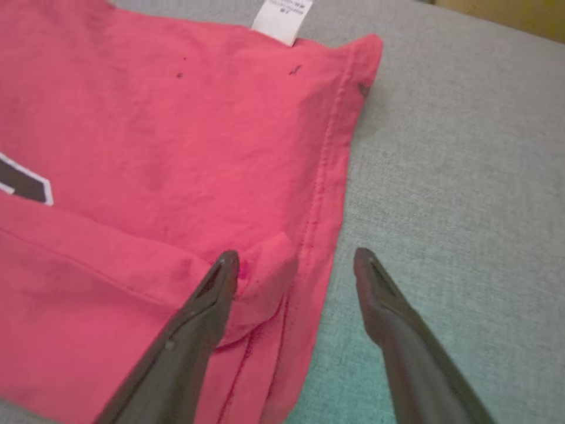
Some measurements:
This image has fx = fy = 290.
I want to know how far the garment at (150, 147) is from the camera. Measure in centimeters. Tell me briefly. The camera sees the garment at (150, 147) at a depth of 15.9 cm.
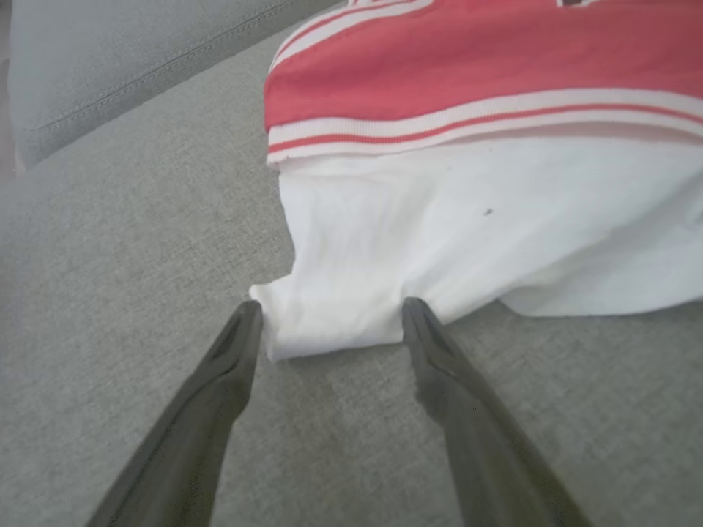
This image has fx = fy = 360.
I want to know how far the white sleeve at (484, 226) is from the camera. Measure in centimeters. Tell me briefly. The camera sees the white sleeve at (484, 226) at a depth of 10.5 cm.
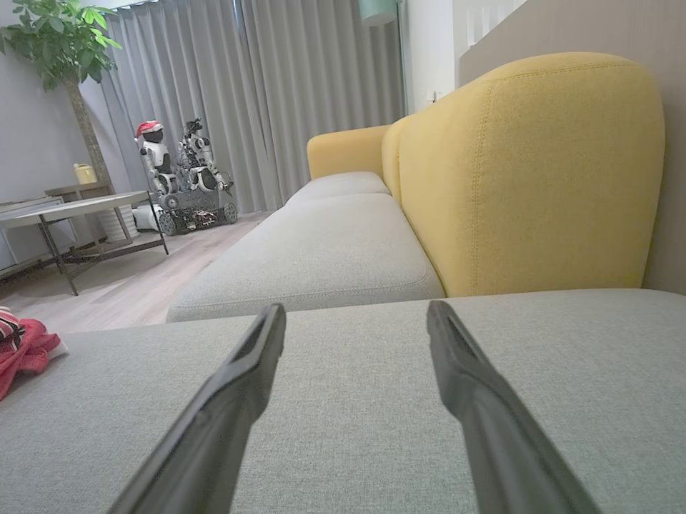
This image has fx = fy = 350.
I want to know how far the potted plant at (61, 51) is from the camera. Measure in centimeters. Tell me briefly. The camera sees the potted plant at (61, 51) at a depth of 277.7 cm.
